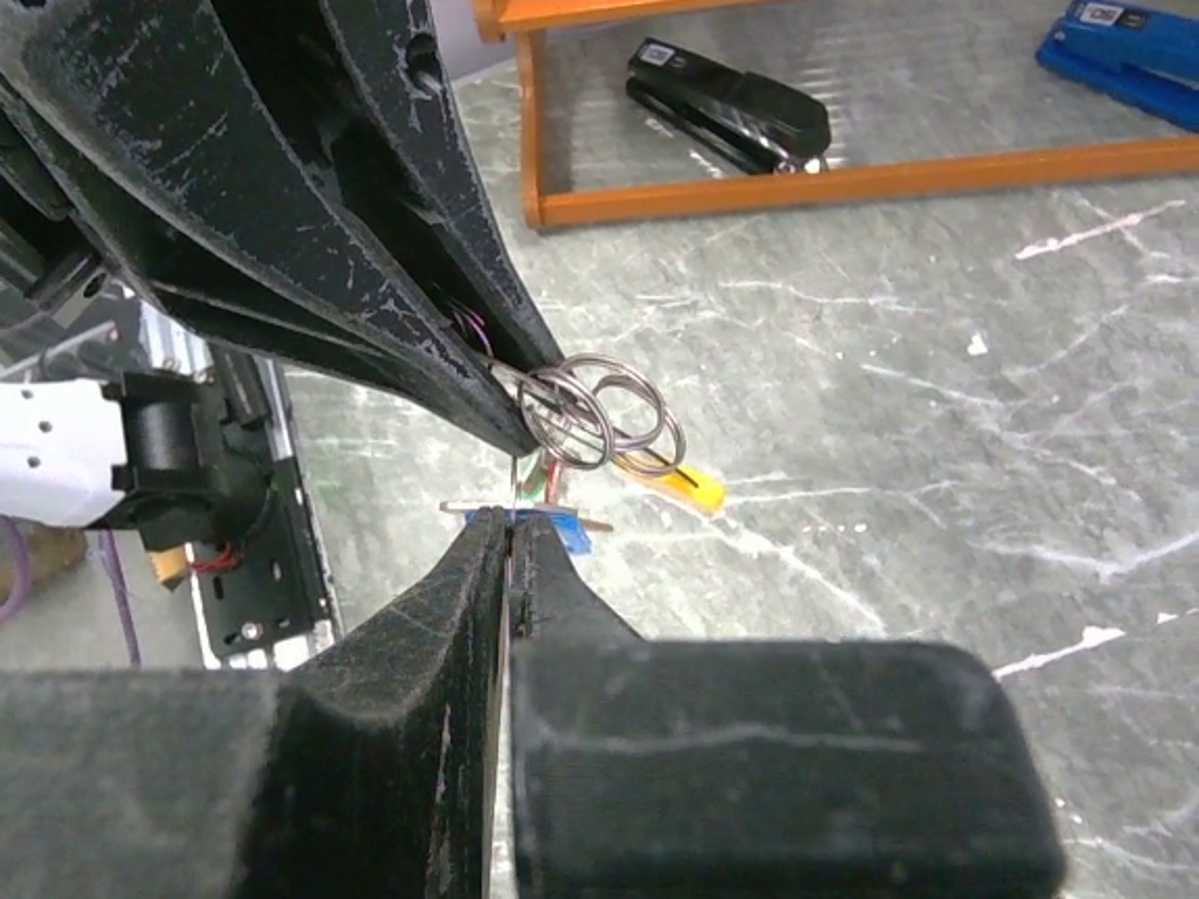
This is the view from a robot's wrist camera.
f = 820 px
**Question:** Which way would a fan aimed from the black stapler at (762, 124) at the blue stapler at (1127, 51) push the air, right or left as seen by the camera?
**Answer:** right

**Question:** If the arm on the image's left takes whichever of the two is further left, which does it take, the blue stapler at (1127, 51) or the black stapler at (762, 124)?
**Answer:** the black stapler

